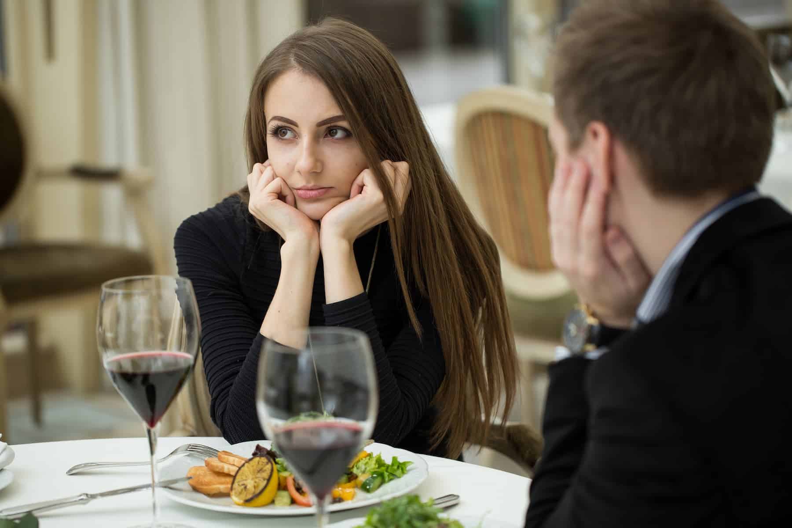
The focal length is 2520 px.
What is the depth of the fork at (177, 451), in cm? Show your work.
Edges: (66, 471), (219, 450)
True span ≈ 14.6 cm
Span in the image = sqrt((219 - 66)^2 + (471 - 450)^2) = 154 px
Depth = focal length * true span / span in the image = 2520 * 14.6 / 154 = 238.9 cm
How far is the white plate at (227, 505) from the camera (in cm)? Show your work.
Edges: (158, 475), (429, 475)
True span ≈ 24.4 cm
Span in the image = 429 - 158 = 271 px
Depth = focal length * true span / span in the image = 2520 * 24.4 / 271 = 226.9 cm
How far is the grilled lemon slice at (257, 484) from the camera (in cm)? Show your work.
Edges: (254, 456), (254, 507)
True span ≈ 4.6 cm
Span in the image = 507 - 456 = 51 px
Depth = focal length * true span / span in the image = 2520 * 4.6 / 51 = 227.3 cm
